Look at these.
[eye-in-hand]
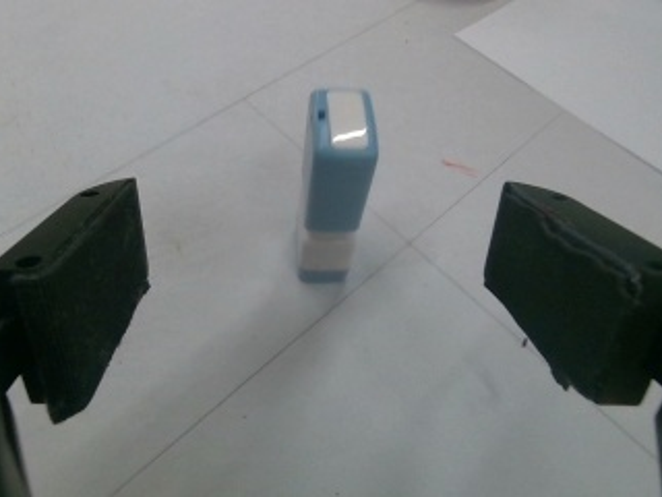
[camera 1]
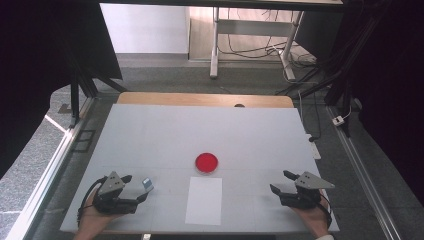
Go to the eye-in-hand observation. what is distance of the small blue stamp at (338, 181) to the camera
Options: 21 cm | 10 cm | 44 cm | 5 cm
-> 10 cm
